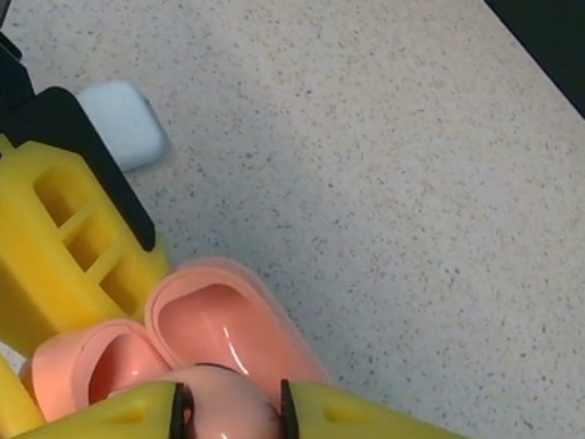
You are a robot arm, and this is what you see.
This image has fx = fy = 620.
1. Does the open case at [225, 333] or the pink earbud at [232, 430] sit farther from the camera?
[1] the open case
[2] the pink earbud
1
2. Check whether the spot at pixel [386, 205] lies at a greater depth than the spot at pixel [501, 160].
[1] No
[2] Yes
1
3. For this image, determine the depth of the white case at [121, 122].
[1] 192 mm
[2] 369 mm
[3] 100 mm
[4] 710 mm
2
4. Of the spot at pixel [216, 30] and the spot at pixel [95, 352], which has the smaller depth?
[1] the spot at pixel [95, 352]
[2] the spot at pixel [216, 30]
1
